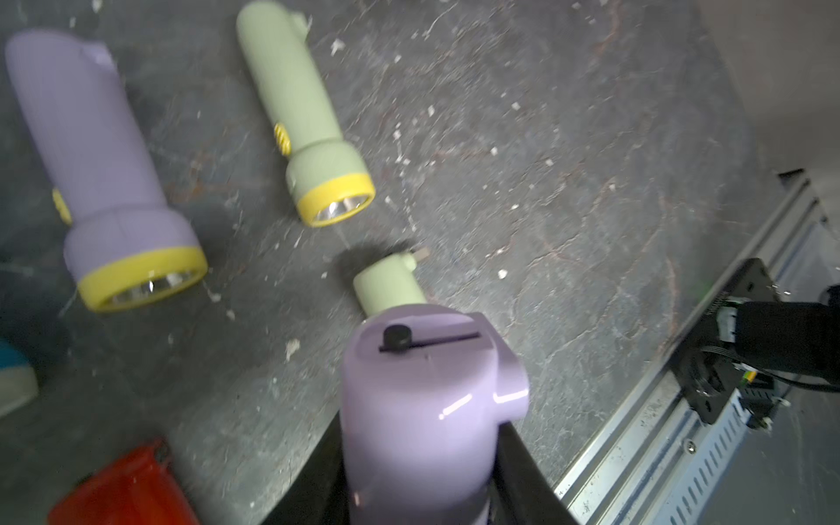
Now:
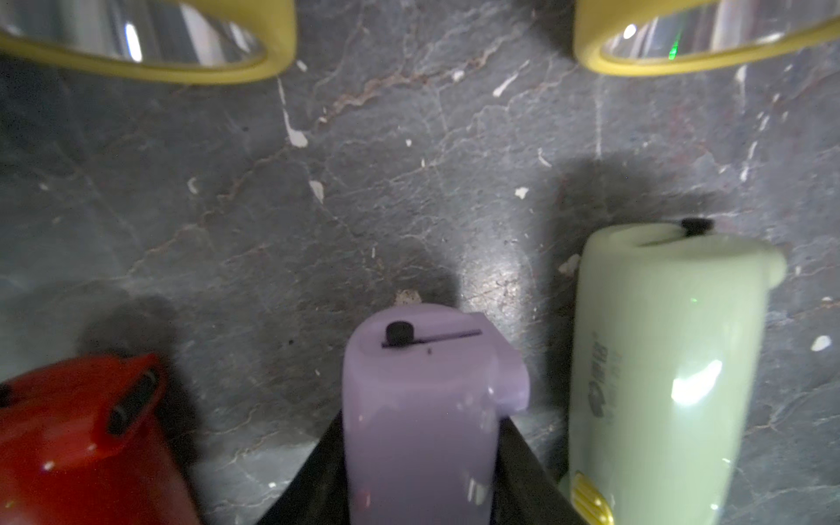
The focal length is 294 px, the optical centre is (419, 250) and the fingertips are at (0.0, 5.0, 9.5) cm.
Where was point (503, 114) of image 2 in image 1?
[301, 251]
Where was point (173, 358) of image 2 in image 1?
[172, 439]
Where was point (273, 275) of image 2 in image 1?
[220, 364]
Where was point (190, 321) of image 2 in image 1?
[179, 411]
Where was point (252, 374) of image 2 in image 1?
[221, 427]
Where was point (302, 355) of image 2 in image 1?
[246, 401]
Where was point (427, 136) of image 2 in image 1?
[273, 272]
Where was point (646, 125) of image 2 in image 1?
[362, 230]
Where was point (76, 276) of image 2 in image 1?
[111, 414]
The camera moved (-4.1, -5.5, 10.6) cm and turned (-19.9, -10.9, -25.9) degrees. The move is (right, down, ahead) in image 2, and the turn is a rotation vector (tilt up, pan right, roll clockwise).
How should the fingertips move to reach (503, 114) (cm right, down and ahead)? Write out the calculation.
In image 1: (301, 251)
Lens distortion: small
Without the rotation = (301, 251) rotated by (19.9, 10.9, 25.9) degrees = (388, 108)
Parallax in x = 388 - 503 = -115 px
Pixels from centre = 388 - 419 = -31 px
Depth = (focal length * move right - pixels from centre * move ahead) / parallax = (294 * (-4.1) - (-31) * 10.6) / (-115) = (-1205.4 - (-328.6)) / (-115) = -876.8 / (-115) = 7.6 cm
Right of the camera ≈ 2.2 cm
Down from the camera ≈ -3.3 cm
Offset = (right, down, depth) - fingertips = (2.2, -3.3, 7.6) - (0.0, 5.0, 9.5) = (2.2, -8.3, -1.9) cm
Between the fingers? no
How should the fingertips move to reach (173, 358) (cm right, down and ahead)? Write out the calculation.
In image 1: (172, 439)
Lens distortion: small, but non-square pixels can throw off triangulation
Depth ≈ 8.7 cm
Right of the camera ≈ -7.3 cm
Down from the camera ≈ 3.0 cm
Offset = (right, down, depth) - fingertips = (-7.3, 3.0, 8.7) - (0.0, 5.0, 9.5) = (-7.3, -2.0, -0.8) cm
Between the fingers? no
